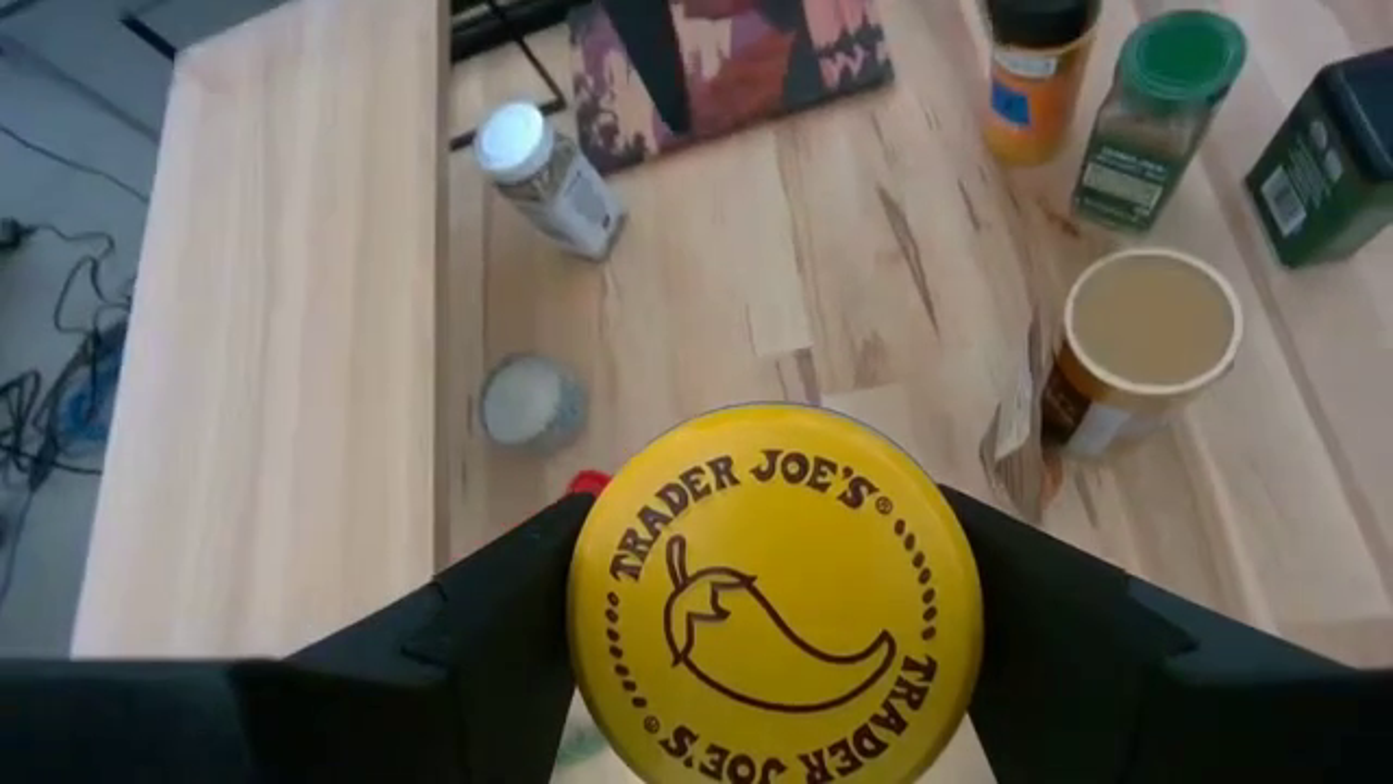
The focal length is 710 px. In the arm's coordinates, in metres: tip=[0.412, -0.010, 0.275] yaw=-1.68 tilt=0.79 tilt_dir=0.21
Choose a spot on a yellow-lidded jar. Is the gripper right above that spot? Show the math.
Yellow-lidded jar: at (775, 586)
Spot straight below the gripper: (767, 522)
Error right in the picture ≈ 0.008 m
Error up in the picture ≈ -0.014 m
Picture right, in the arm's axes = (cos(yaw), sin(yaw)) = (cos(-1.68), sin(-1.68)) = (-0.109, -0.994)
Picture up, in the arm's axes = (-sin(yaw), cos(yaw)) = (0.994, -0.109)
Move = error right × picture right + error up × picture up = 0.008 × (-0.109, -0.994) + (-0.014) × (0.994, -0.109) = (-0.015, -0.006) m
Target = tip + move = (0.412, -0.010) + (-0.015, -0.006) = (0.397, -0.016) m
Distance to move = √((-0.015)² + (-0.006)²) = 0.016 m
Lined up (within 0.02 m)? 0.016 < 0.02, so yes
